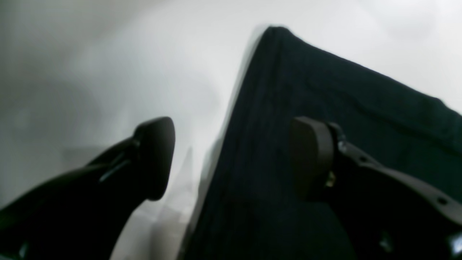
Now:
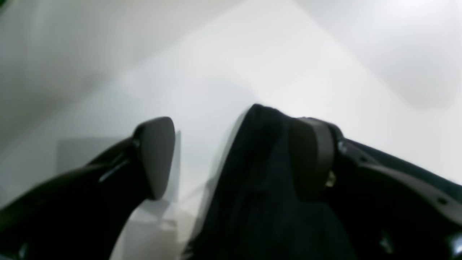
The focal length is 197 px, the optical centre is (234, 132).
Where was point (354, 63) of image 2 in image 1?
out of view
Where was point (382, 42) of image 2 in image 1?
out of view
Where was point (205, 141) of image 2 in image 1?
[229, 58]
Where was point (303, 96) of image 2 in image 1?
[304, 23]
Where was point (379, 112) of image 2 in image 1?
[365, 36]
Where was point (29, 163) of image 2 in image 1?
[95, 74]
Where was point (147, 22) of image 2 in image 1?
out of view
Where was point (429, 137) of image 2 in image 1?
[405, 54]
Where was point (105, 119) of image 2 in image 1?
[151, 42]
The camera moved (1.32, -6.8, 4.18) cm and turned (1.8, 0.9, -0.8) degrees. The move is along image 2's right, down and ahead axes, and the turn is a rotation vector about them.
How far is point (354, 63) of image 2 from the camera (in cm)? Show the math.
Same point in image 1: out of view, so can't triangulate
Depth by eye: about 15.0 cm
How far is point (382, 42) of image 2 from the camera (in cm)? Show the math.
Same point in image 1: out of view, so can't triangulate
Depth by eye: about 15.3 cm
